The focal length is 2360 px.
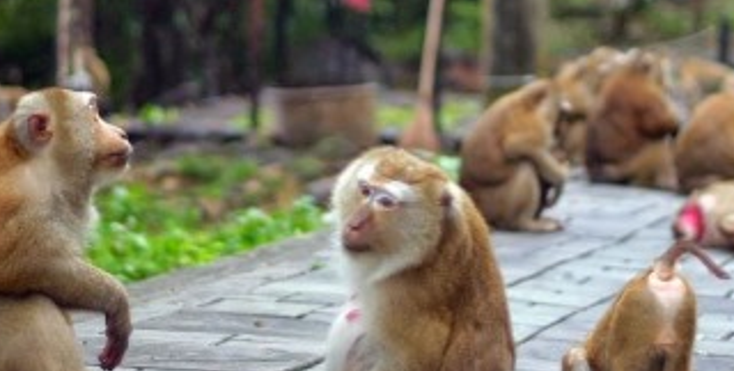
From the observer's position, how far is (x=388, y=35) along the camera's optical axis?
2873 cm

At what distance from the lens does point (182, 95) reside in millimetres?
21908

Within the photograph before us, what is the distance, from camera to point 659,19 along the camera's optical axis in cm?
3119

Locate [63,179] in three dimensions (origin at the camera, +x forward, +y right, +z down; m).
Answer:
(7.07, -0.91, -0.02)

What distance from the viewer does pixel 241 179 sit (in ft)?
54.2

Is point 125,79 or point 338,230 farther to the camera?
point 125,79

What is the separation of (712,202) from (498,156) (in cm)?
127

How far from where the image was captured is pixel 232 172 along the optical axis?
54.5 feet

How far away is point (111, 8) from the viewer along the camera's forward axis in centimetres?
2279

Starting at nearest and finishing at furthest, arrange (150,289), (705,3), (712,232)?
(150,289)
(712,232)
(705,3)

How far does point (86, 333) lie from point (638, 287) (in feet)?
9.39

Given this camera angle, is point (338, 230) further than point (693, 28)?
No

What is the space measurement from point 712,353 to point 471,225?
2977 millimetres

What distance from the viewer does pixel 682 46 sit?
28.4m

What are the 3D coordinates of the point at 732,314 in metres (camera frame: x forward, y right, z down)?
(10.12, 1.58, 0.56)

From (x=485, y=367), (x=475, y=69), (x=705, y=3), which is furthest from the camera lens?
(x=705, y=3)

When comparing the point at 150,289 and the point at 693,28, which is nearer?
the point at 150,289

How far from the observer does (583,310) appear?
33.3 feet

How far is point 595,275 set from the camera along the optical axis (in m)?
11.4

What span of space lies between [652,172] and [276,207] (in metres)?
2.56

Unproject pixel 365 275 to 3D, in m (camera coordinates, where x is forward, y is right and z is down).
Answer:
(6.11, 0.00, 0.23)

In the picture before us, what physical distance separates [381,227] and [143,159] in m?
12.0

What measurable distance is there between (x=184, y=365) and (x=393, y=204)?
7.71ft
